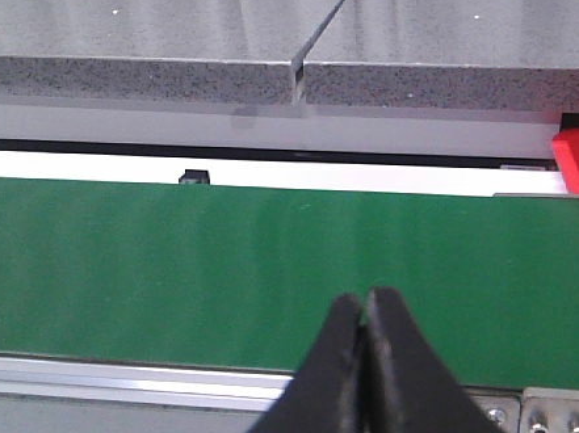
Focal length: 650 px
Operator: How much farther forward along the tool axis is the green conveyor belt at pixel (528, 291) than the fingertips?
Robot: 0.164 metres from the fingertips.
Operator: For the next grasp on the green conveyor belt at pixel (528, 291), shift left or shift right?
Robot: Right.
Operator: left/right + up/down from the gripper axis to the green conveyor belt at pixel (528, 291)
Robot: Move 0.074 metres to the right and 0.089 metres down.
